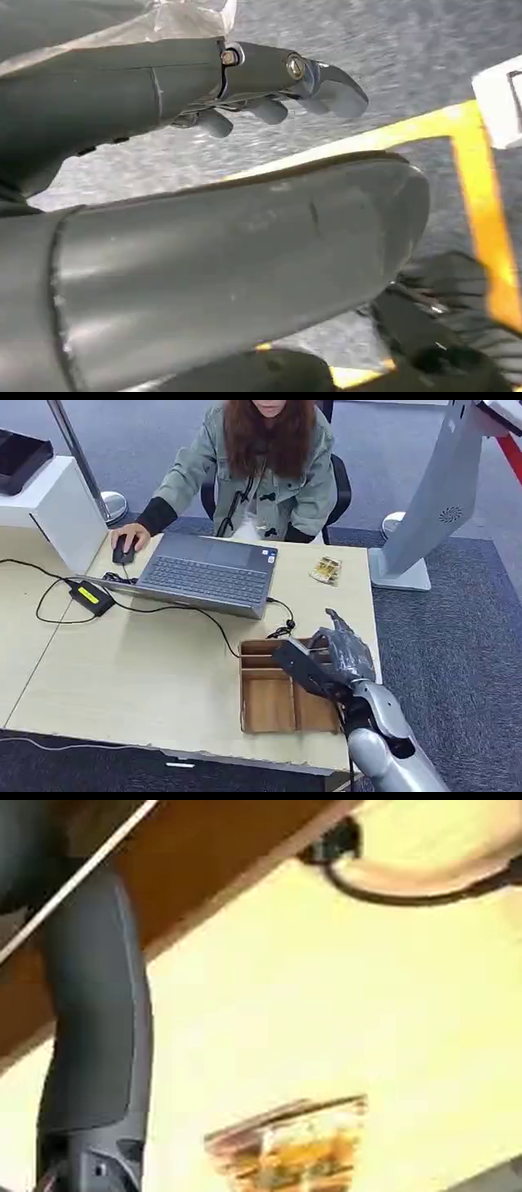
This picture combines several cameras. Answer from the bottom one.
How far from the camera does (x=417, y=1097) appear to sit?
471 millimetres

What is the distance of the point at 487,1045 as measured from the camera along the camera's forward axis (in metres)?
0.454

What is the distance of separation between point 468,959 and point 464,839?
68mm

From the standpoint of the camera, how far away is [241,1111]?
431mm

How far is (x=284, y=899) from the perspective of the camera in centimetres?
33.6

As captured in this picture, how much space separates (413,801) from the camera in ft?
1.063

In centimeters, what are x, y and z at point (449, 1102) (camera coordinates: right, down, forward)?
(9.5, 5.7, 48.5)

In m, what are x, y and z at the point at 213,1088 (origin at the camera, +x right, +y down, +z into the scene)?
(-0.023, 0.044, 0.411)

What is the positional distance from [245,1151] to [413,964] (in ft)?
0.431

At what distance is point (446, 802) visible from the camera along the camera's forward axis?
1.082 feet

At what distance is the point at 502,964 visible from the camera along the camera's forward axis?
408mm

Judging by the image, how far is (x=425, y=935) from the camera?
0.378 m

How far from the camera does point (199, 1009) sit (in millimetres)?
366

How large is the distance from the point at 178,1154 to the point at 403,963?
14.9cm

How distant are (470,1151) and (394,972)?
0.184 meters

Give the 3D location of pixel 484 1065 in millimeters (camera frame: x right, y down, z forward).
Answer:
(108, 35, 466)
